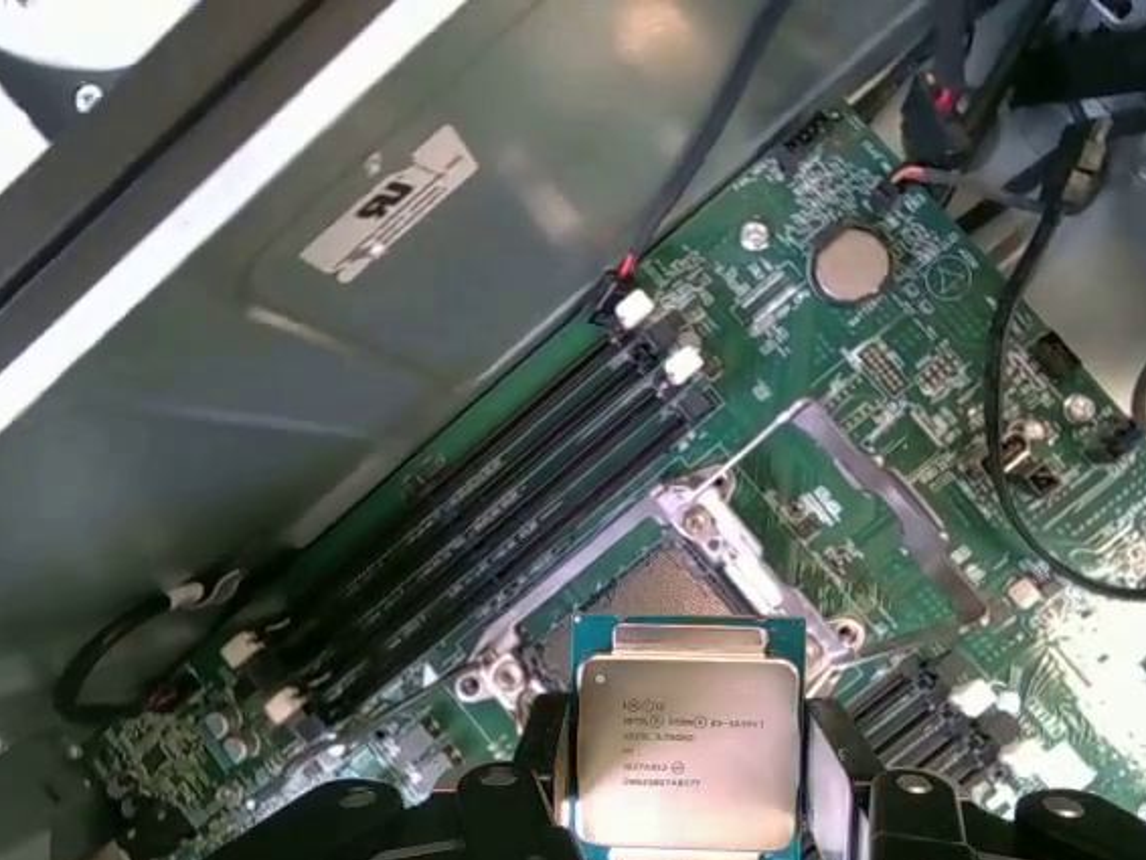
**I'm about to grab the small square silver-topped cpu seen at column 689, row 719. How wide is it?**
3.8cm.

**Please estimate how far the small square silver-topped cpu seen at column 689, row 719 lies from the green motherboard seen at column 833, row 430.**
7.2cm.

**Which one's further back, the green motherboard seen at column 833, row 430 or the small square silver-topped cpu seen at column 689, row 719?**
The green motherboard.

